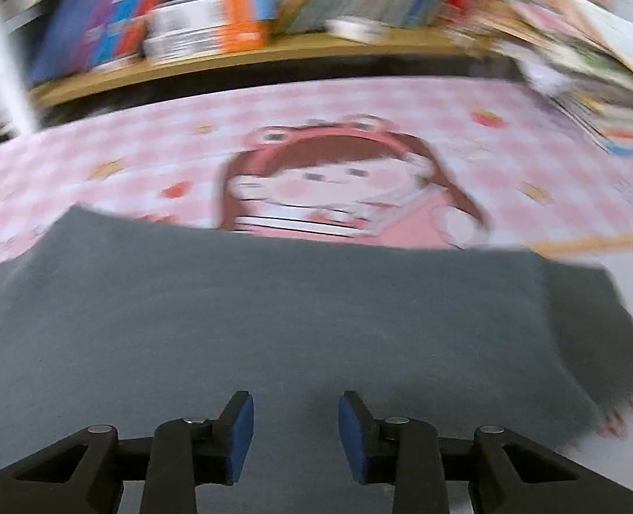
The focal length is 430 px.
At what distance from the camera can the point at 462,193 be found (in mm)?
337

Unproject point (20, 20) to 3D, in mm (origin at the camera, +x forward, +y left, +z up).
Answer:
(428, 400, 344)

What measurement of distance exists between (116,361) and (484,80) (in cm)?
54.5

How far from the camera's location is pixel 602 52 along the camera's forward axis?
0.382 m

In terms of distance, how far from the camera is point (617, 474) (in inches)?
6.65

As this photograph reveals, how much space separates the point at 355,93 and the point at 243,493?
437mm

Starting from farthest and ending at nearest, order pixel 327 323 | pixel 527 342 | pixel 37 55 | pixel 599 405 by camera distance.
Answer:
pixel 37 55 → pixel 327 323 → pixel 527 342 → pixel 599 405

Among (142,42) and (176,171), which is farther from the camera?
(142,42)

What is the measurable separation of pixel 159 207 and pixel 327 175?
142 mm

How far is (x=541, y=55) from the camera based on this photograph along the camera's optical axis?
43.3 centimetres

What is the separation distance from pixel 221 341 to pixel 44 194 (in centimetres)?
29.1

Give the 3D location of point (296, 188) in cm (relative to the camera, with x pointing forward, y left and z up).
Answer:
(34.8, 1.6, 5.6)

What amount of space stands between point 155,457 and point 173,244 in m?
0.215

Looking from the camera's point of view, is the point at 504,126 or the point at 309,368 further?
the point at 504,126

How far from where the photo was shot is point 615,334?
0.614 ft

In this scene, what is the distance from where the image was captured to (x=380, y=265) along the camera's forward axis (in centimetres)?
25.1

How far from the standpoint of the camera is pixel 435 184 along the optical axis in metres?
0.346

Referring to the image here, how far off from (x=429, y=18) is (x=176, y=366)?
590 millimetres

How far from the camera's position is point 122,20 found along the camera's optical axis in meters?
0.489

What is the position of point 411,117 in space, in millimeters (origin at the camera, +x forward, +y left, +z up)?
(433, -100, 149)

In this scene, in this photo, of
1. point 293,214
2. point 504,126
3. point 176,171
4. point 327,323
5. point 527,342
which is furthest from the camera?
point 504,126

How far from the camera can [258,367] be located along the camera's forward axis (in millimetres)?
215

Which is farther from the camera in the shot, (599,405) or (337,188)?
(337,188)
